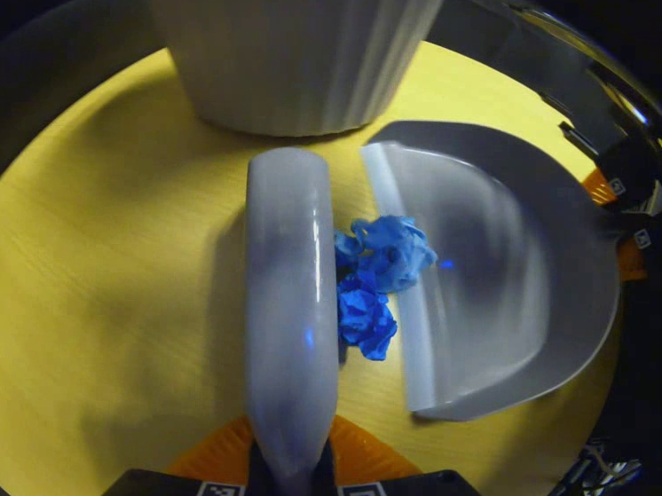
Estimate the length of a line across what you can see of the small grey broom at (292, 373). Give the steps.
Physical size ~ 3.6 cm
Opposite edges: (245, 373), (337, 373)
Size in the image = 337 - 245 = 92 px
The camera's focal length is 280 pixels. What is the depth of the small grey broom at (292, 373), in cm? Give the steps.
Depth = focal length * physical size / size in the image = 280 * 3.6 / 92 = 11.0 cm
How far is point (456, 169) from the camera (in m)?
0.186
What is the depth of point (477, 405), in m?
0.137
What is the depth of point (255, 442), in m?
0.104
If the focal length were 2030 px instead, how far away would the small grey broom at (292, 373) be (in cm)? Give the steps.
Depth = focal length * physical size / size in the image = 2030 * 3.6 / 92 = 79.4 cm
